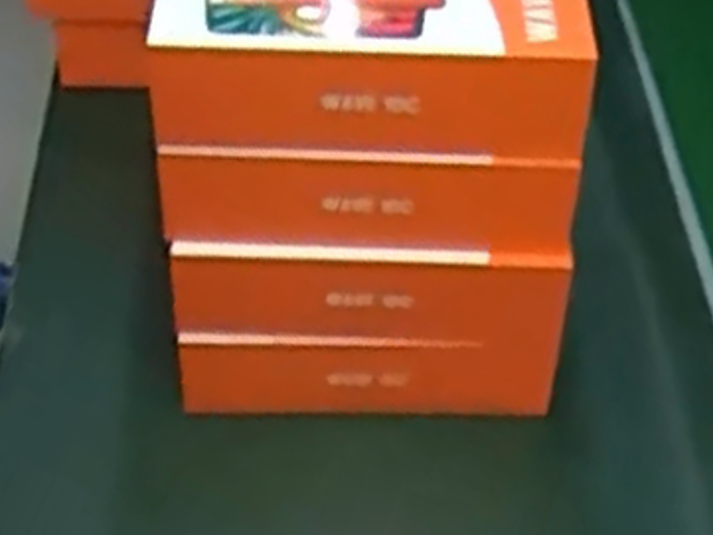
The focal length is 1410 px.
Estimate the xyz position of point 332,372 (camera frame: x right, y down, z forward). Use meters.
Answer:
(-0.012, 0.052, 0.704)

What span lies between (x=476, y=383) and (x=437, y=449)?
4.5 cm

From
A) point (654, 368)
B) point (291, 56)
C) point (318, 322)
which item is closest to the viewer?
point (291, 56)

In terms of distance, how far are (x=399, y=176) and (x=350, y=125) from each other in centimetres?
3.5

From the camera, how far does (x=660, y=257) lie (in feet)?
2.72

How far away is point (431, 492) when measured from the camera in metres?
0.73

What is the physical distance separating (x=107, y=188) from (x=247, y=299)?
0.714ft

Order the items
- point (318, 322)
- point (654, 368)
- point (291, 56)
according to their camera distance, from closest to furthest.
point (291, 56), point (318, 322), point (654, 368)

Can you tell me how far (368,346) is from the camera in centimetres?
69.2

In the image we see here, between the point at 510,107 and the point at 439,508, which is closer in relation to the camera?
the point at 510,107

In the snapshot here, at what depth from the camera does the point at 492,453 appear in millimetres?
726

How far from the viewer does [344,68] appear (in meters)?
0.58

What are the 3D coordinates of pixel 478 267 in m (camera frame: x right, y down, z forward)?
(0.057, 0.000, 0.653)

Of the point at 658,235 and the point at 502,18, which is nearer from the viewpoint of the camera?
the point at 502,18

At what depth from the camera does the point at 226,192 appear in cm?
62.6

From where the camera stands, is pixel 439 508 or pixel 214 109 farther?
pixel 439 508

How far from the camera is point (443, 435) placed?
731 mm

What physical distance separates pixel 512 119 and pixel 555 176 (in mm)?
39

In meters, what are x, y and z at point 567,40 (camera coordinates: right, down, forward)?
(0.088, -0.095, 0.585)

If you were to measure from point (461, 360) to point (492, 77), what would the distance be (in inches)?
6.71

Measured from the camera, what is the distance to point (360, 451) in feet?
2.40

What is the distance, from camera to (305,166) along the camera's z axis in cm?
61.7

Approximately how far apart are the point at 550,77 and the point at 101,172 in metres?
0.36
